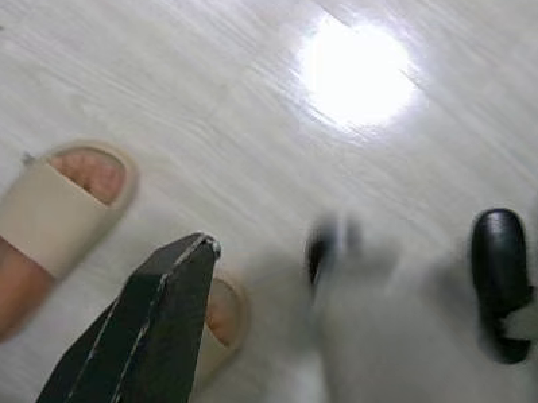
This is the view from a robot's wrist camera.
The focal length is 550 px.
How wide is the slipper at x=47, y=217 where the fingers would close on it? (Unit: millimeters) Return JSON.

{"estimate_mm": 105}

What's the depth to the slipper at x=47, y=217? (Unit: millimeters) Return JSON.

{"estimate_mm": 554}

